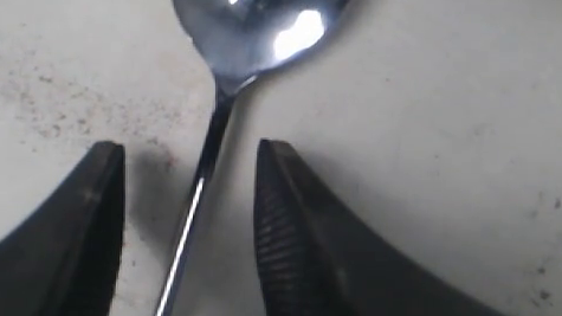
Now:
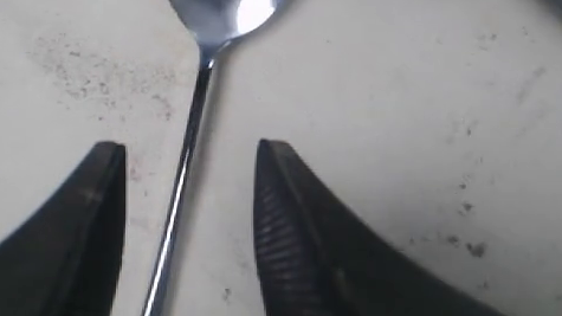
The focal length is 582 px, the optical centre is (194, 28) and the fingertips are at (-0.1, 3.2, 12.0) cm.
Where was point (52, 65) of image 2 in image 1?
[15, 93]
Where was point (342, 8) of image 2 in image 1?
[412, 36]
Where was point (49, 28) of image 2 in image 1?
[11, 44]
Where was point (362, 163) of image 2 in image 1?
[419, 237]
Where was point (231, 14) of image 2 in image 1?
[261, 39]
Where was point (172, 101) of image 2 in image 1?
[174, 147]
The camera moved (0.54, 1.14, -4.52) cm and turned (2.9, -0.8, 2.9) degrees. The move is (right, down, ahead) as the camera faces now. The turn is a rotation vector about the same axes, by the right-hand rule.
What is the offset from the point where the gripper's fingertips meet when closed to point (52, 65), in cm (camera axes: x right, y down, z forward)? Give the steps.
In image 1: (15, 93)
Lens distortion: small
Corrected for the turn = (15, 93) rotated by (-2.9, 0.8, -2.9) degrees = (27, 132)
Disparity in y = 132 - 65 = 67 px
Pixels from centre = 132 - 28 = 104 px
Depth = (focal length * move down - pixels from centre * move ahead) / disparity = (582 * 1.14 - 104 * (-4.52)) / 67 = (663.48 - (-470.08)) / 67 = 1133.56 / 67 = 16.9 cm
Right of the camera = (x - centre x) * depth / focal length = (52 - 194) * 16.9 / 582 = -4.1 cm
Down from the camera = (y - centre y) * depth / focal length = (65 - 28) * 16.9 / 582 = 1.1 cm
From the fingertips = (right, down, depth) - fingertips = (-4.1, 1.1, 16.9) - (-0.1, 3.2, 12.0) = (-4.0, -2.1, 4.9) cm
Between the fingers? no
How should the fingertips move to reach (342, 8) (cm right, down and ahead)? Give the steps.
In image 1: (412, 36)
Lens distortion: small
Corrected for the turn = (412, 36) rotated by (-2.9, 0.8, -2.9) degrees = (423, 54)
Disparity in x = 423 - 342 = 81 px
Pixels from centre = 423 - 194 = 229 px
Depth = (focal length * move right - pixels from centre * move ahead) / disparity = (582 * 0.54 - 229 * (-4.52)) / 81 = (314.28 - (-1035.08)) / 81 = 1349.36 / 81 = 16.7 cm
Right of the camera = (x - centre x) * depth / focal length = (342 - 194) * 16.7 / 582 = 4.2 cm
Down from the camera = (y - centre y) * depth / focal length = (8 - 28) * 16.7 / 582 = -0.6 cm
From the fingertips = (right, down, depth) - fingertips = (4.2, -0.6, 16.7) - (-0.1, 3.2, 12.0) = (4.3, -3.8, 4.7) cm
Between the fingers? no
